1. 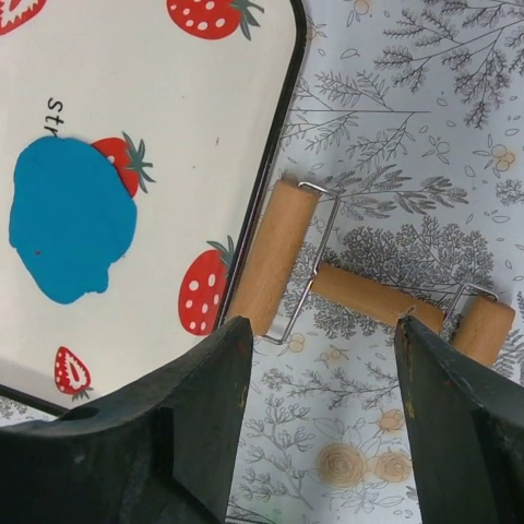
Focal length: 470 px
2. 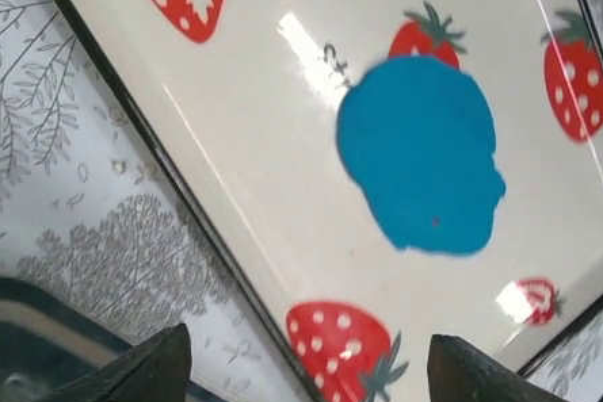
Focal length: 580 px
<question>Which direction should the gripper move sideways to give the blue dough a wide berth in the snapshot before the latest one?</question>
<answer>right</answer>
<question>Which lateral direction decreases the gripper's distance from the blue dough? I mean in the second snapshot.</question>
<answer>right</answer>
